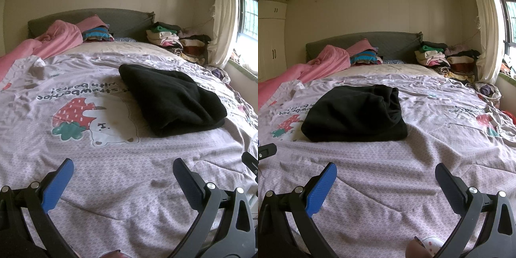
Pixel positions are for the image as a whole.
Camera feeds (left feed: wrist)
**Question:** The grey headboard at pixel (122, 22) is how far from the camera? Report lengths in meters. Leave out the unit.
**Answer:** 1.382

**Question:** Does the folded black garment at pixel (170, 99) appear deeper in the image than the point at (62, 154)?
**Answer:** yes

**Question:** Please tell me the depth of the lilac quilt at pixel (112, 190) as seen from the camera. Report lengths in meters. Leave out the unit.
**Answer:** 0.126

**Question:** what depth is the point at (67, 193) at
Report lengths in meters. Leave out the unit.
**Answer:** 0.113

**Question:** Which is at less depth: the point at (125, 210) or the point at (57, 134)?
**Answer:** point at (125, 210)

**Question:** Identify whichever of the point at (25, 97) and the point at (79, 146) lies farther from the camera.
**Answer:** point at (25, 97)

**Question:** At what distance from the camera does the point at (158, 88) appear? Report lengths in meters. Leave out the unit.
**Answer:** 0.201

